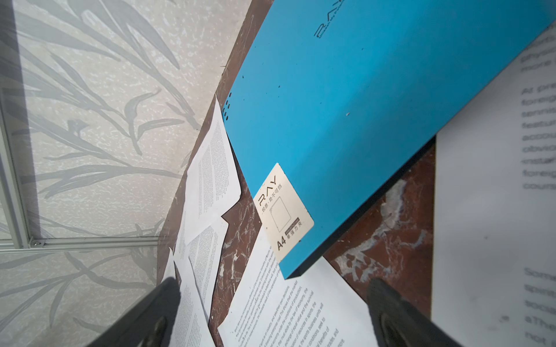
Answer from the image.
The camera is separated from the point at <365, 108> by 15 cm.
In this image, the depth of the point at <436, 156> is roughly 12 cm.
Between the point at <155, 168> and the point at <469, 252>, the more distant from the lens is the point at <155, 168>.
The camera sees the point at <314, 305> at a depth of 18 cm.
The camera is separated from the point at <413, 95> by 13 cm.
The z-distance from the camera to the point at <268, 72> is 27 cm.
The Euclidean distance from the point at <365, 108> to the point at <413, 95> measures 3 cm.
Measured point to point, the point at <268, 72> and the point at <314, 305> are 26 cm apart.
